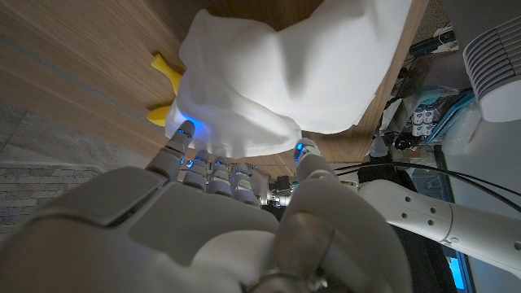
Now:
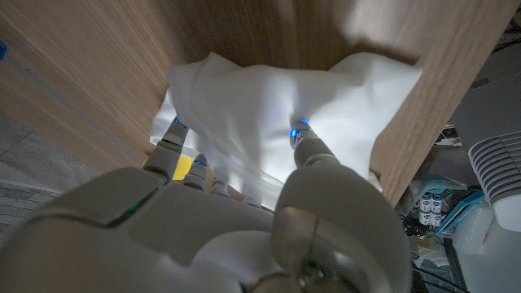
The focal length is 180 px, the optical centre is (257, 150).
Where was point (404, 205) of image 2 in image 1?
[398, 122]
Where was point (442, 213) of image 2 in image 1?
[433, 122]
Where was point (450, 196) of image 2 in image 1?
[442, 104]
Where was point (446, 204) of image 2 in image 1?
[438, 113]
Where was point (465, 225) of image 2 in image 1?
[454, 129]
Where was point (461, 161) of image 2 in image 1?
[456, 66]
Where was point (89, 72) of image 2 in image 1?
[68, 23]
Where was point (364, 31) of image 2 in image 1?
out of view
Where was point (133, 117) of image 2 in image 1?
[126, 69]
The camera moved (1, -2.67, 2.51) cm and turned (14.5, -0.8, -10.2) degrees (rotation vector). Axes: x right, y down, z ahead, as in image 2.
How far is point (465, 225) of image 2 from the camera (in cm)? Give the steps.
Same point in image 1: (454, 129)
Lens distortion: small, but non-square pixels can throw off triangulation
Depth by eye: about 114.3 cm
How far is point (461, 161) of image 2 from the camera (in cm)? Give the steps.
Same point in image 1: (456, 66)
Lens distortion: small, but non-square pixels can throw off triangulation
Depth by eye: about 104.2 cm
